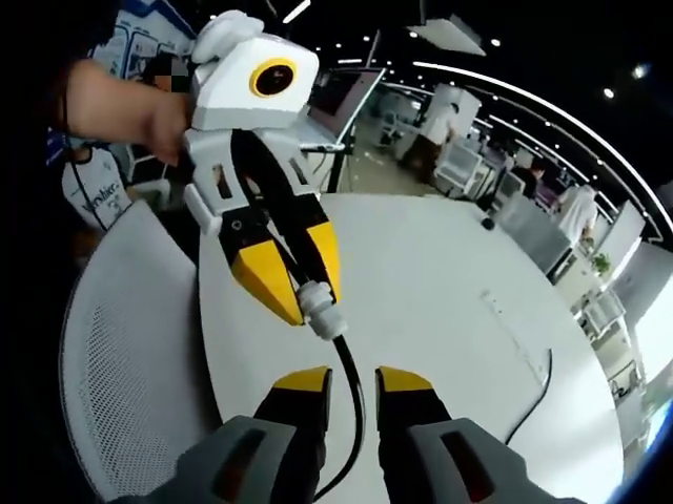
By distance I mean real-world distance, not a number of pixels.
Measure the straight-line distance from the spot at pixel column 481, row 187 to the spot at pixel column 514, row 293. Answer in a sentence.

It comes to 96.3 inches.

Distance of the spot at pixel column 190, row 167 from the lens? Tell me briefly.

Approximately 3.9 inches.

What's the depth to the spot at pixel column 366, row 412? Answer in a sentence.

That's 9.4 inches.

How far away from the viewer does the spot at pixel column 408, row 202 sit? Answer in a sentence.

That's 28.9 inches.

Distance from camera to the spot at pixel column 481, row 187: does it exceed 200 inches?

Nope

